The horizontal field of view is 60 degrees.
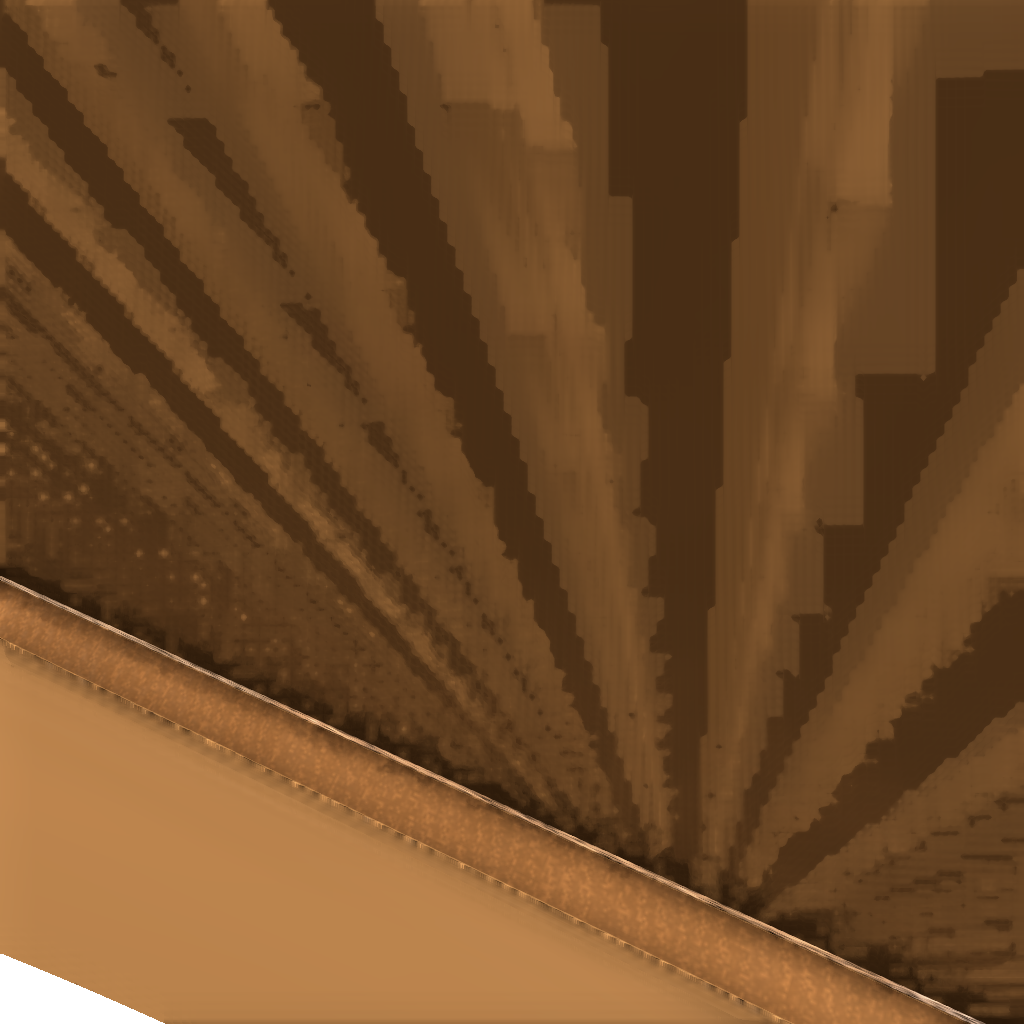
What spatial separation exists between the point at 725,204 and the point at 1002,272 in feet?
0.10

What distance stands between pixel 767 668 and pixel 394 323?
0.454 feet

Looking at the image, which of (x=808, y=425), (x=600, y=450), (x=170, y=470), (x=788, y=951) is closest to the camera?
(x=808, y=425)

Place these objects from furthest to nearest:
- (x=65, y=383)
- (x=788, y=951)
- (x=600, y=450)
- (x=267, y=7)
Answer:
(x=788, y=951) → (x=65, y=383) → (x=600, y=450) → (x=267, y=7)

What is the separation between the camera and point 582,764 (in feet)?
1.70

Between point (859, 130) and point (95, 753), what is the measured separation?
0.09 meters

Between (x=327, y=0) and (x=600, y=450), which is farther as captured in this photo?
(x=600, y=450)

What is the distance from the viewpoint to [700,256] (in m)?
0.11

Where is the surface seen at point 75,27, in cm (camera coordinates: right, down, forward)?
(-6.0, -6.7, 12.4)

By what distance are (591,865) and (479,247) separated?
3.553 ft

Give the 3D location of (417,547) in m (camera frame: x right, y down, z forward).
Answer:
(-0.029, 0.011, 0.274)

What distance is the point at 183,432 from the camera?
273 millimetres

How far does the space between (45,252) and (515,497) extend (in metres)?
0.12

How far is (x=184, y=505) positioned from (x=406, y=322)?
0.784 ft

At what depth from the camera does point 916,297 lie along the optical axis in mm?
102

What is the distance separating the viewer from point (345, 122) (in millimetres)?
117

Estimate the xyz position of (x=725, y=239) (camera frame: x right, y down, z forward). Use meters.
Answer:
(0.025, -0.033, 0.107)

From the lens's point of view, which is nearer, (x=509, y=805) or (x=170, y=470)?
(x=170, y=470)

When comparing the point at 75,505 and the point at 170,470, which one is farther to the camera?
the point at 75,505

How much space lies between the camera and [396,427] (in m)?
0.20

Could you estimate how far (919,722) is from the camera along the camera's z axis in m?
0.22

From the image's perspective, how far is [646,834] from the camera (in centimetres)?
69.6

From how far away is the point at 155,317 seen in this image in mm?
203
